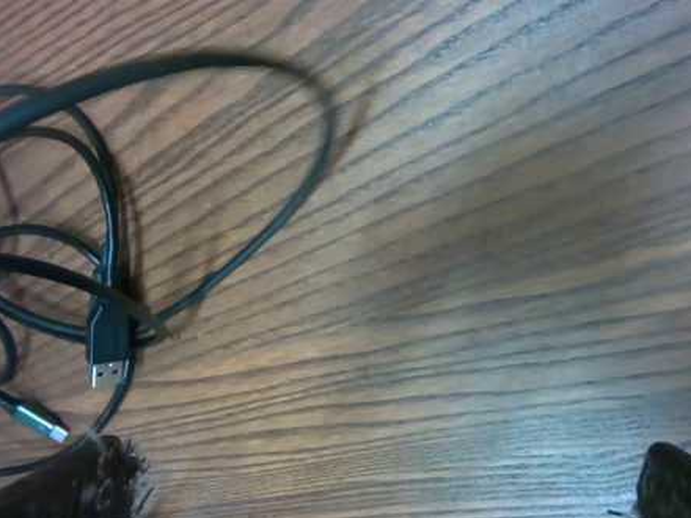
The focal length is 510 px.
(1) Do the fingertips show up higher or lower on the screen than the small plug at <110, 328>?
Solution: In the picture, the fingertips appear lower than the small plug at <110, 328>.
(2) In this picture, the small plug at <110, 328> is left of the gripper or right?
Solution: That's left.
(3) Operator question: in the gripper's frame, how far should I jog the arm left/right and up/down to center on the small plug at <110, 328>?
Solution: The gripper should go 0.133 metres left and 0.047 metres down.
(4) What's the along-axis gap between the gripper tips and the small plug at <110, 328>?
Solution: I'd say 0.132 metres.
